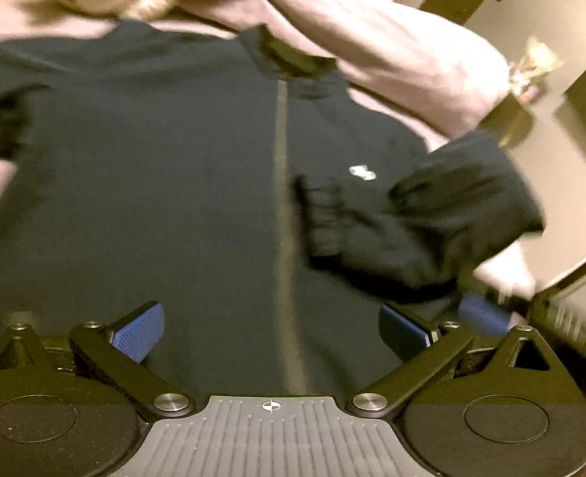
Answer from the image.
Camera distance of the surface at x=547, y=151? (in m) 1.626 metres
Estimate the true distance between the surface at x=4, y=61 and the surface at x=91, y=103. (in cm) 13.0 centimetres
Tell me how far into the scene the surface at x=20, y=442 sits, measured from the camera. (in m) 0.037 metres
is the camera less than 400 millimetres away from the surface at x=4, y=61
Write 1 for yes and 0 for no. 1
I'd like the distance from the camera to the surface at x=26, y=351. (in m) 0.067 metres
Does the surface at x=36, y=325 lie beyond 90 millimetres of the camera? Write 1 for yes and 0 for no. 1
